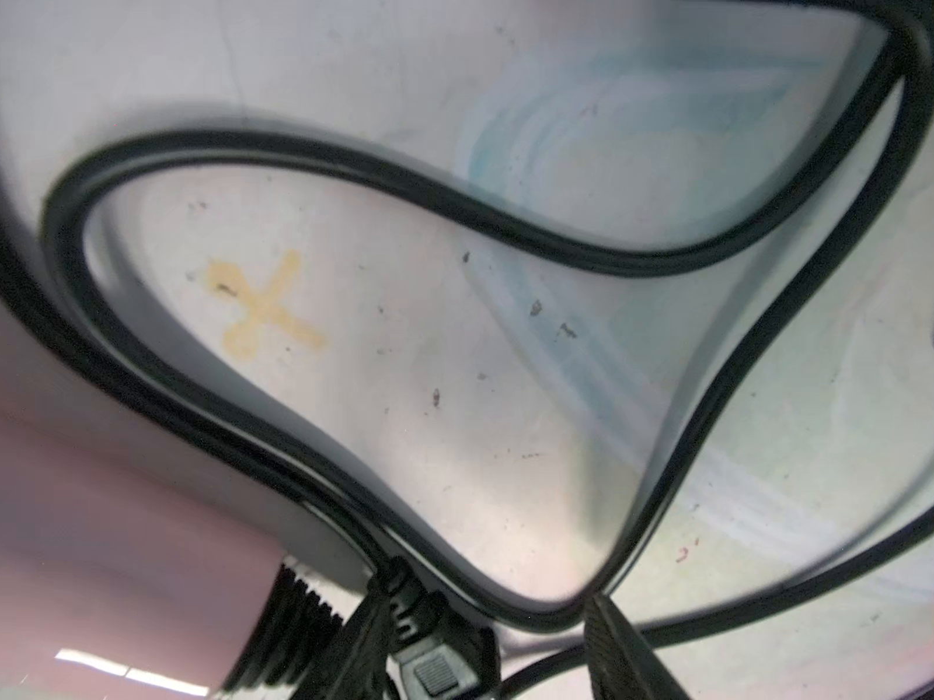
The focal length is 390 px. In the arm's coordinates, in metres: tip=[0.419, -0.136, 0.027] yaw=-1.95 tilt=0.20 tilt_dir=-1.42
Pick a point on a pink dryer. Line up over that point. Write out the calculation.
Pink dryer: pixel (63, 546)
Where the gripper would land: (481, 556)
Gap right in the image ≈ -0.074 m
Gap up in the image ≈ 0.033 m
Image right, in the arm's axes = (cos(yaw), sin(yaw)) = (cos(-1.95), sin(-1.95)) = (-0.370, -0.929)
Image up, in the arm's axes = (-sin(yaw), cos(yaw)) = (0.929, -0.370)
Move = gap right · image right + gap up · image up = -0.074 · (-0.370, -0.929) + 0.033 · (0.929, -0.370) = (0.058, 0.057) m
Goal = tip + move = (0.419, -0.136) + (0.058, 0.057) = (0.477, -0.079) m
Length of the move = √(0.058² + 0.057²) = 0.081 m
Lined up to begin with (within 0.02 m)? 0.081 ≥ 0.02, so no
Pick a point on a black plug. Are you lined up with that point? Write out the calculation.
Black plug: pixel (426, 655)
Where the gripper would land: (481, 556)
Gap right in the image ≈ -0.016 m
Gap up in the image ≈ -0.013 m
Image right, in the arm's axes = (cos(yaw), sin(yaw)) = (cos(-1.95), sin(-1.95)) = (-0.370, -0.929)
Image up, in the arm's axes = (-sin(yaw), cos(yaw)) = (0.929, -0.370)
Move = gap right · image right + gap up · image up = -0.016 · (-0.370, -0.929) + (-0.013) · (0.929, -0.370) = (-0.006, 0.020) m
Goal = tip + move = (0.419, -0.136) + (-0.006, 0.020) = (0.413, -0.116) m
Length of the move = √((-0.006)² + 0.020²) = 0.021 m
Lined up (within 0.02 m)? 0.021 ≥ 0.02, so no
